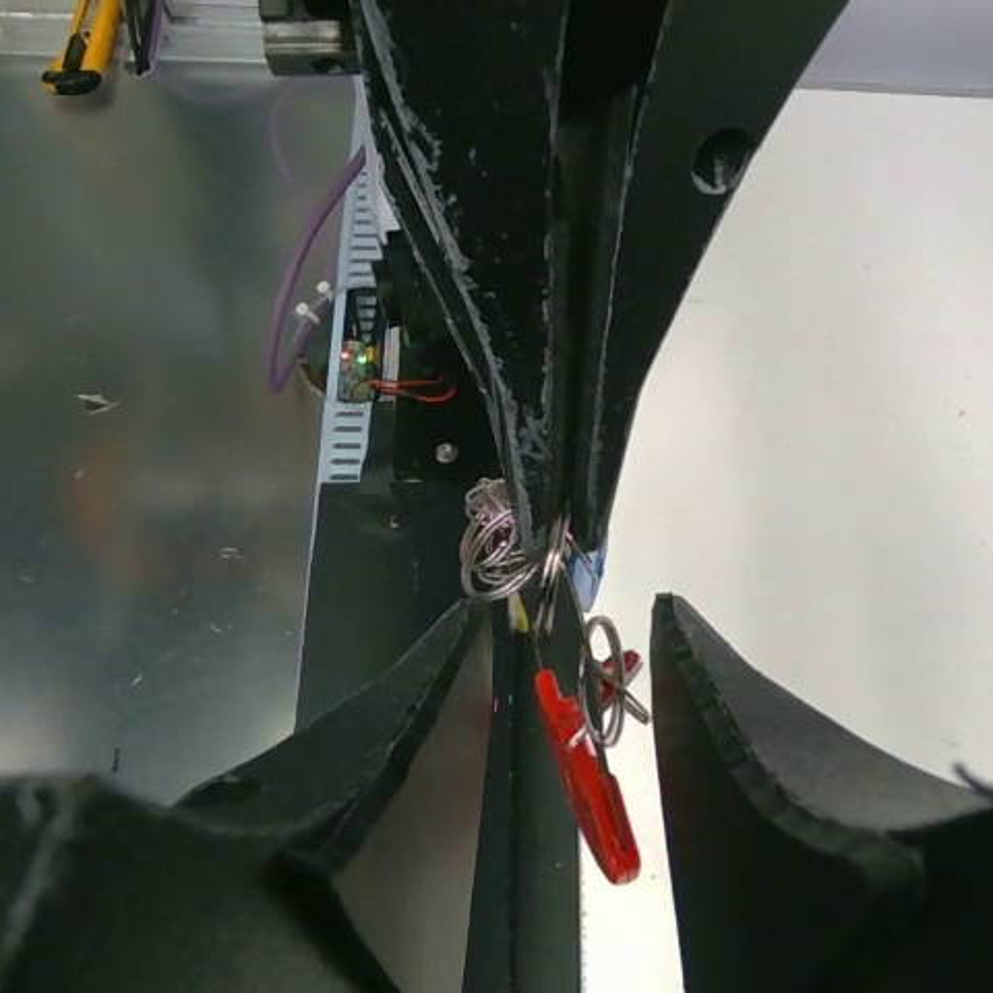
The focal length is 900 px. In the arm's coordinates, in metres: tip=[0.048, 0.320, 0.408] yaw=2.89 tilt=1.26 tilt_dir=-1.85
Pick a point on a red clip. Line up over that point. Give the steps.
Red clip: pixel (590, 785)
Where the gripper would land: (533, 784)
Offset right in the picture ≈ 0.006 m
Offset up in the picture ≈ -0.025 m
Picture right, in the arm's axes = (cos(yaw), sin(yaw)) = (cos(2.89), sin(2.89)) = (-0.969, 0.249)
Picture up, in the arm's axes = (-sin(yaw), cos(yaw)) = (-0.249, -0.969)
Move = offset right · picture right + offset up · picture up = 0.006 · (-0.969, 0.249) + (-0.025) · (-0.249, -0.969) = (0.000, 0.026) m
Target = tip + move = (0.048, 0.320) + (0.000, 0.026) = (0.048, 0.346) m
Distance to move = √(0.000² + 0.026²) = 0.026 m
Lined up before moving (within 0.02 m)? 0.026 ≥ 0.02, so no
